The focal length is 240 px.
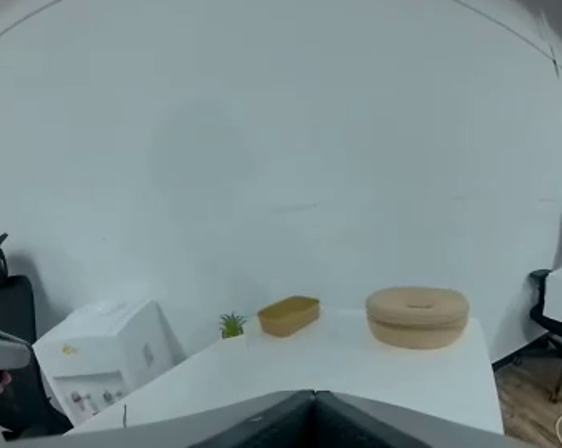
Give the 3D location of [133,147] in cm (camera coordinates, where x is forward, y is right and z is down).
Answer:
(77.9, -49.8, -27.0)

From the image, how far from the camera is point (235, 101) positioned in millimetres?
813

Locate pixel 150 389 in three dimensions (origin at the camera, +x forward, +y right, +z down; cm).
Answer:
(38.9, -27.4, 31.3)

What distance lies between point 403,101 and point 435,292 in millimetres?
791

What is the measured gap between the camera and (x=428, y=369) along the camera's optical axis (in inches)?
12.69

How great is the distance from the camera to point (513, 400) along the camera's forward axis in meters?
0.721

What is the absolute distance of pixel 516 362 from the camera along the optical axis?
95.0cm

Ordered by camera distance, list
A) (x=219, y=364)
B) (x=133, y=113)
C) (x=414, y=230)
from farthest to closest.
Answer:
(x=414, y=230), (x=133, y=113), (x=219, y=364)

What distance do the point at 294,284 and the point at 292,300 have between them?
0.150m

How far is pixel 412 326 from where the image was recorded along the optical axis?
398 millimetres

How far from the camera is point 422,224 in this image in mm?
885

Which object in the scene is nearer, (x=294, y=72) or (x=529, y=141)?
(x=294, y=72)

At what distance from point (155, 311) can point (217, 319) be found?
0.715 feet

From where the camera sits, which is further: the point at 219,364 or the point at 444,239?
the point at 444,239

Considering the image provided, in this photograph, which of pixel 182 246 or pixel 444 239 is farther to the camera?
pixel 444 239

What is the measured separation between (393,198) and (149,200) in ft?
2.853

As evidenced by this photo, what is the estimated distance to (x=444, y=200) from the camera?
2.942ft

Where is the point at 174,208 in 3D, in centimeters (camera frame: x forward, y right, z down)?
(79.7, -35.1, -5.9)

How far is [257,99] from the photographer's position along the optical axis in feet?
2.687

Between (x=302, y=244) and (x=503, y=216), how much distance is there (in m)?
1.071

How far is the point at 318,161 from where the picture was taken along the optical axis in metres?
0.842

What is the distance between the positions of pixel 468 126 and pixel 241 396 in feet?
4.366

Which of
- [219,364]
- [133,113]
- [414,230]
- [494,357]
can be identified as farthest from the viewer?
[494,357]
